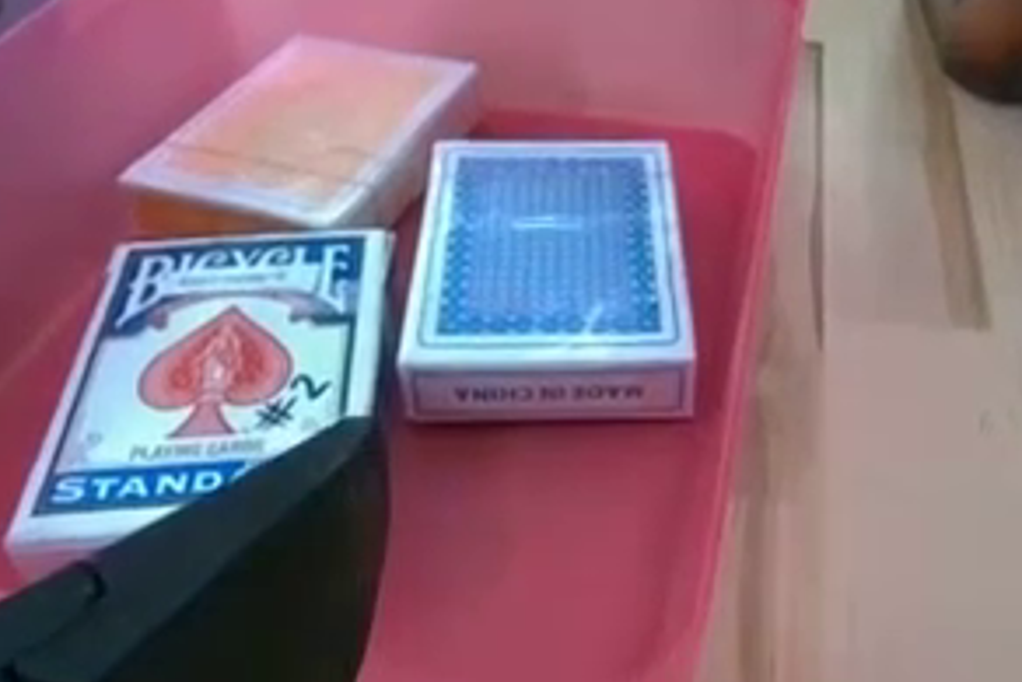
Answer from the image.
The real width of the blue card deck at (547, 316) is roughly six centimetres.
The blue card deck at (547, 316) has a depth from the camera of twenty-six centimetres.
